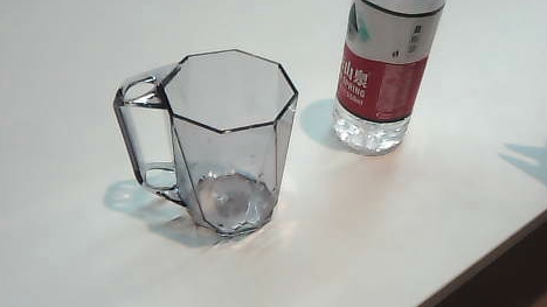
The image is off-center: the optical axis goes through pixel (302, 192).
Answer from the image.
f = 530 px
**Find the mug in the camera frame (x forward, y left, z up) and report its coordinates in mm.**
337, 73, 55

